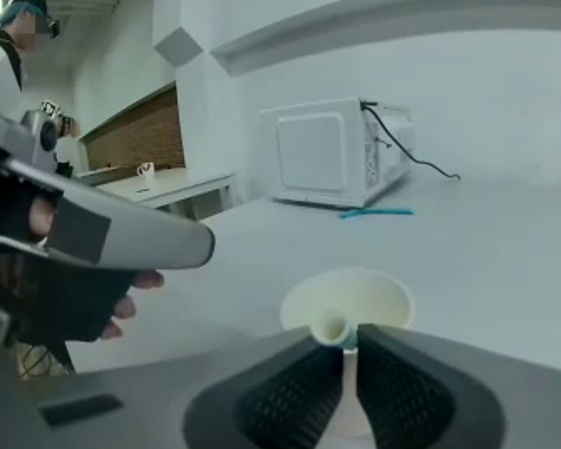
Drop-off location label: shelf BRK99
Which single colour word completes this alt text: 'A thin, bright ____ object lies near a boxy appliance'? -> Blue
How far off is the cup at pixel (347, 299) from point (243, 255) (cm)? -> approx 28.9 cm
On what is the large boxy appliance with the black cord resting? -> On the white tabletop
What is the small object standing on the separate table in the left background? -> It is a white mug.
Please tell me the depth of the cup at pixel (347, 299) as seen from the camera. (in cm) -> I'd say 17.9 cm.
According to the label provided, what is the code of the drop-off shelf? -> Shelf BRK99
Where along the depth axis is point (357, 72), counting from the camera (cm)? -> 97.1 cm.
